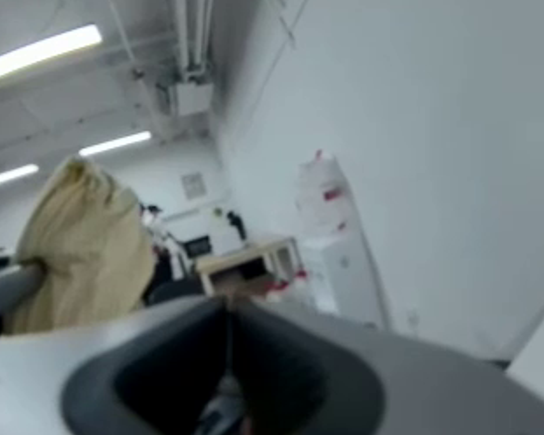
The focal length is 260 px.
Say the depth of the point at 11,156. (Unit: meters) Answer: Around 3.38 m
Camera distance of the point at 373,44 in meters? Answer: Around 0.96 m
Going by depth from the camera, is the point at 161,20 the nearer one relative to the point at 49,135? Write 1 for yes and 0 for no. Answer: 1
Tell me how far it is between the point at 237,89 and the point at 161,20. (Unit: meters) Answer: Around 1.27 m
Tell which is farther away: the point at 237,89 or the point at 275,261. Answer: The point at 275,261
